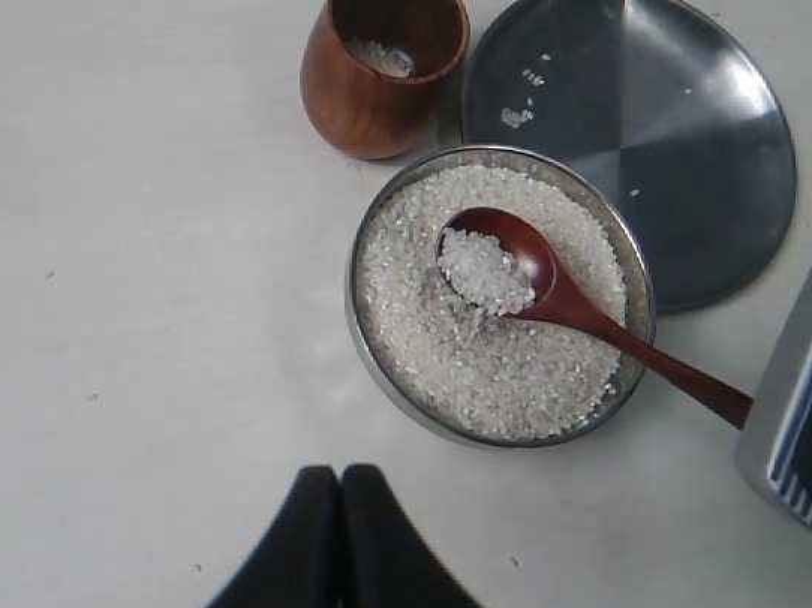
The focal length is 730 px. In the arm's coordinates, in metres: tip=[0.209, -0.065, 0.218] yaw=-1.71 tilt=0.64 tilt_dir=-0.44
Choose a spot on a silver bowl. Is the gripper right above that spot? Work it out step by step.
Silver bowl: pixel (534, 165)
Going straight down, the gripper lands at: (223, 518)
Offset right in the picture ≈ 0.131 m
Offset up in the picture ≈ 0.159 m
Picture right, in the arm's axes = (cos(yaw), sin(yaw)) = (cos(-1.71), sin(-1.71)) = (-0.139, -0.990)
Picture up, in the arm's axes = (-sin(yaw), cos(yaw)) = (0.990, -0.139)
Move = offset right × picture right + offset up × picture up = 0.131 × (-0.139, -0.990) + 0.159 × (0.990, -0.139) = (0.139, -0.152) m
Goal = tip + move = (0.209, -0.065) + (0.139, -0.152) = (0.348, -0.217) m
Distance to move = √(0.139² + (-0.152)²) = 0.206 m
Lined up (within 0.02 m)? 0.206 ≥ 0.02, so no
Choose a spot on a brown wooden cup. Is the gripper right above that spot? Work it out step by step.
Brown wooden cup: pixel (370, 113)
Going straight down, the gripper lands at: (223, 518)
Offset right in the picture ≈ 0.055 m
Offset up in the picture ≈ 0.180 m
Picture right, in the arm's axes = (cos(yaw), sin(yaw)) = (cos(-1.71), sin(-1.71)) = (-0.139, -0.990)
Picture up, in the arm's axes = (-sin(yaw), cos(yaw)) = (0.990, -0.139)
Move = offset right × picture right + offset up × picture up = 0.055 × (-0.139, -0.990) + 0.180 × (0.990, -0.139) = (0.171, -0.079) m
Goal = tip + move = (0.209, -0.065) + (0.171, -0.079) = (0.380, -0.144) m
Distance to move = √(0.171² + (-0.079)²) = 0.188 m
Lined up (within 0.02 m)? 0.188 ≥ 0.02, so no
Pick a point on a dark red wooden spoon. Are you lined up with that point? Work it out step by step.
Dark red wooden spoon: pixel (564, 306)
Going straight down, the gripper lands at: (223, 518)
Offset right in the picture ≈ 0.138 m
Offset up in the picture ≈ 0.090 m
Picture right, in the arm's axes = (cos(yaw), sin(yaw)) = (cos(-1.71), sin(-1.71)) = (-0.139, -0.990)
Picture up, in the arm's axes = (-sin(yaw), cos(yaw)) = (0.990, -0.139)
Move = offset right × picture right + offset up × picture up = 0.138 × (-0.139, -0.990) + 0.090 × (0.990, -0.139) = (0.070, -0.149) m
Goal = tip + move = (0.209, -0.065) + (0.070, -0.149) = (0.279, -0.214) m
Distance to move = √(0.070² + (-0.149)²) = 0.165 m
Lined up (within 0.02 m)? 0.165 ≥ 0.02, so no
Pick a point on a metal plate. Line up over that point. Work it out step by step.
Metal plate: pixel (640, 93)
Going straight down, the gripper lands at: (223, 518)
Offset right in the picture ≈ 0.233 m
Offset up in the picture ≈ 0.244 m
Picture right, in the arm's axes = (cos(yaw), sin(yaw)) = (cos(-1.71), sin(-1.71)) = (-0.139, -0.990)
Picture up, in the arm's axes = (-sin(yaw), cos(yaw)) = (0.990, -0.139)
Move = offset right × picture right + offset up × picture up = 0.233 × (-0.139, -0.990) + 0.244 × (0.990, -0.139) = (0.209, -0.265) m
Goal = tip + move = (0.209, -0.065) + (0.209, -0.265) = (0.418, -0.330) m
Distance to move = √(0.209² + (-0.265)²) = 0.337 m
Already lined up (within 0.02 m)? 0.337 ≥ 0.02, so no
